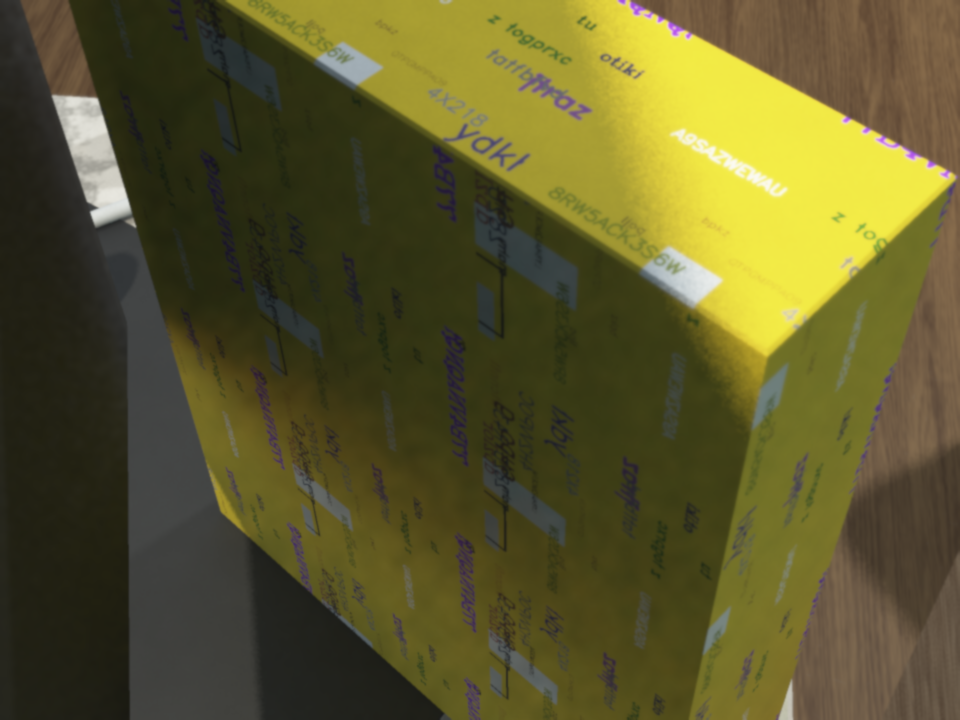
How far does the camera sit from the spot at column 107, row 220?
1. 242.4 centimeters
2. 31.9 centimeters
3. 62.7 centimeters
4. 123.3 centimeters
3
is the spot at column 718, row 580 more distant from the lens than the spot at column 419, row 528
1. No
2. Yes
1
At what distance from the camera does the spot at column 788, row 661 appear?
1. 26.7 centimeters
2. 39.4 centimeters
2
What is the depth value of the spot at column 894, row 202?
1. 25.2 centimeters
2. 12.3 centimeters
1
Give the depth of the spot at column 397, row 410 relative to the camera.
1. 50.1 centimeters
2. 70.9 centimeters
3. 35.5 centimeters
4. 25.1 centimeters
3
